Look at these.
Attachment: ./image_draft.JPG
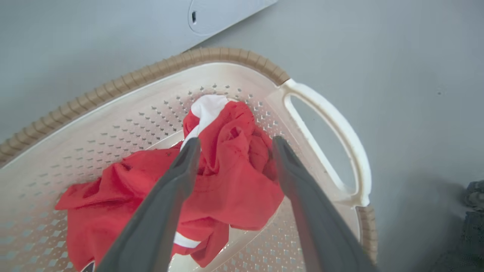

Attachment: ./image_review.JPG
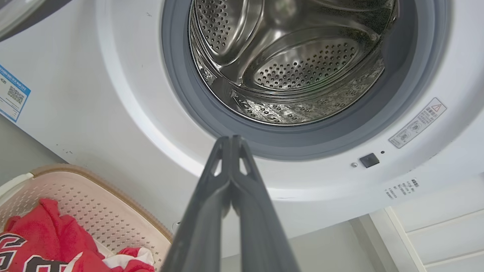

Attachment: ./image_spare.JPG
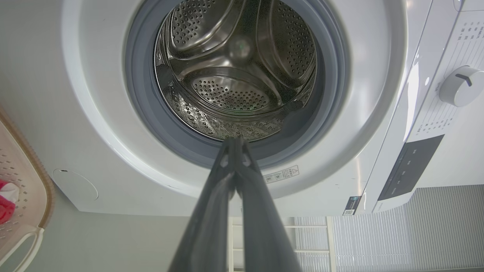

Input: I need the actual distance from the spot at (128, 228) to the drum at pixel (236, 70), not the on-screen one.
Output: 0.702m.
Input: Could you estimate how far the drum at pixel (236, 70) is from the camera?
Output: 0.671m.
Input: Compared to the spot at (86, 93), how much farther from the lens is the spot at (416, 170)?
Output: 0.063m.
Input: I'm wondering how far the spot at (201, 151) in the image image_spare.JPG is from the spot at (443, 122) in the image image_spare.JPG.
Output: 0.436m.
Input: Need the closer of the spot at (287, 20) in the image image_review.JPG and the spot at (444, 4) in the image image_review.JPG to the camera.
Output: The spot at (444, 4) in the image image_review.JPG.
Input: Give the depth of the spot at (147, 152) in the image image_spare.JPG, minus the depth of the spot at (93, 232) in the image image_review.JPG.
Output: -0.065m.
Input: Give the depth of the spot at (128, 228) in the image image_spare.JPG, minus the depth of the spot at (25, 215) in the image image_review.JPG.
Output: 0.336m.
